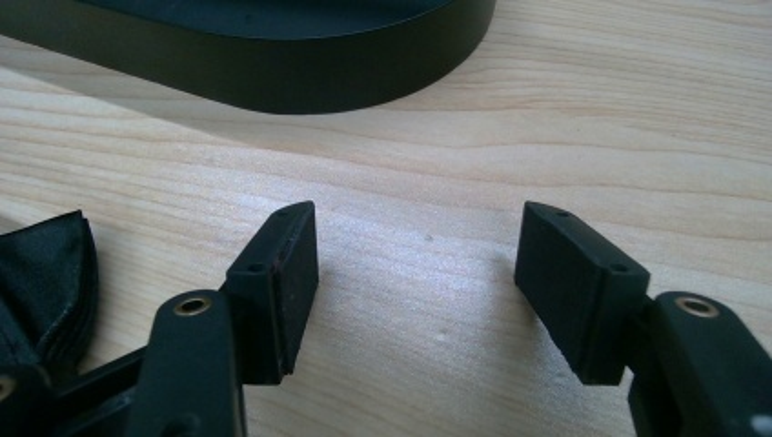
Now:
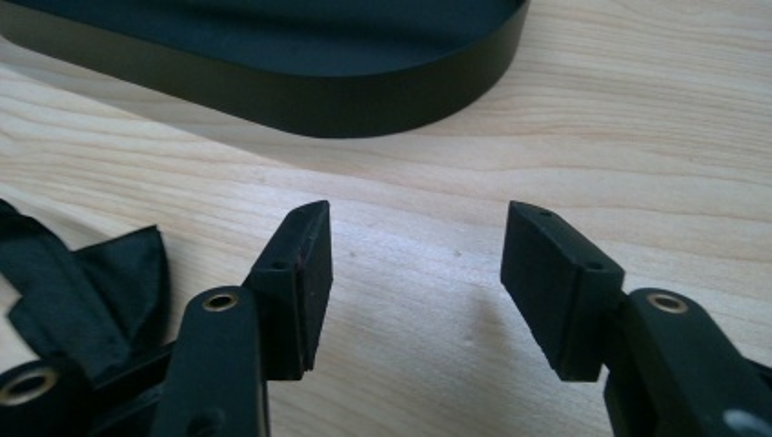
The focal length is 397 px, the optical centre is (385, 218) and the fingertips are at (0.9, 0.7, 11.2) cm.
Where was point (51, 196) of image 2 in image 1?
out of view
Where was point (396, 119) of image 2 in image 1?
[364, 91]
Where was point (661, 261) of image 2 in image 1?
[647, 241]
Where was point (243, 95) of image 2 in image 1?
[187, 65]
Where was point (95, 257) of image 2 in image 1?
[3, 250]
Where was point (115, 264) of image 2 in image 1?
[28, 258]
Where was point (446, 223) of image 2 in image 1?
[417, 204]
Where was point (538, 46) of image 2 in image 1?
[511, 17]
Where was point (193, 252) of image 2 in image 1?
[129, 242]
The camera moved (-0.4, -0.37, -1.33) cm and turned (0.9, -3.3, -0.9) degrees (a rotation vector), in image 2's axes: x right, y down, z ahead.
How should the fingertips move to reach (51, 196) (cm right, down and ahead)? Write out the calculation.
In image 1: out of view, so can't triangulate
Depth ≈ 14.6 cm
Right of the camera = (x - centre x) × depth / focal length = (51 - 385) × 14.6 / 397 = -12.3 cm
Down from the camera = (y - centre y) × depth / focal length = (196 - 218) × 14.6 / 397 = -0.8 cm
Offset = (right, down, depth) - fingertips = (-12.3, -0.8, 14.6) - (0.9, 0.7, 11.2) = (-13.2, -1.5, 3.4) cm
Between the fingers? no
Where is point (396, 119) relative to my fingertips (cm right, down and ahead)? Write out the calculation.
In image 1: (364, 91)
Lens distortion: small
Without the rotation = (364, 91) rotated by (-0.9, 3.3, 0.9) degrees = (389, 98)
Parallax in y = 98 - 119 = -21 px
Pixels from centre = 98 - 218 = -120 px
Depth = (focal length × move down - pixels from centre × move ahead) / parallax = (397 × (-0.37) - (-120) × (-1.33)) / (-21) = (-146.89 - 159.6) / (-21) = -306.49 / (-21) = 14.6 cm
Right of the camera = (x - centre x) × depth / focal length = (396 - 385) × 14.6 / 397 = 0.4 cm
Down from the camera = (y - centre y) × depth / focal length = (119 - 218) × 14.6 / 397 = -3.6 cm
Offset = (right, down, depth) - fingertips = (0.4, -3.6, 14.6) - (0.9, 0.7, 11.2) = (-0.5, -4.3, 3.4) cm
Between the fingers? no
